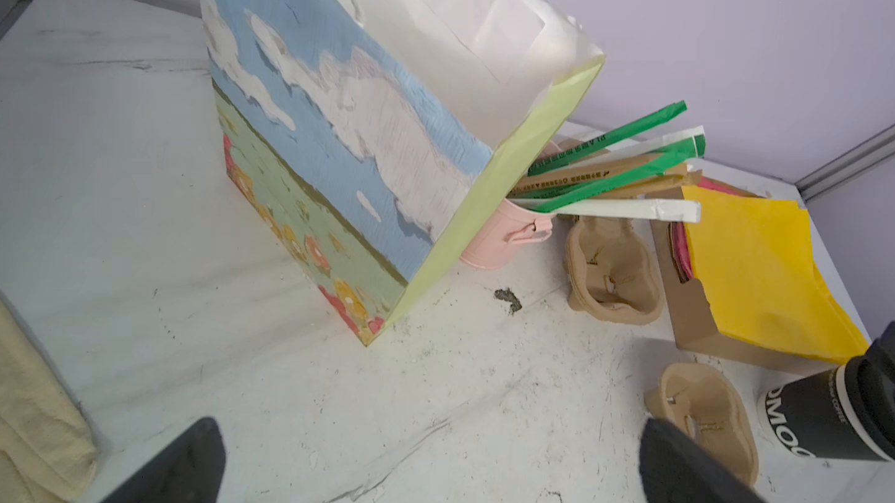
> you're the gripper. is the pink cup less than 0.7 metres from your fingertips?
Yes.
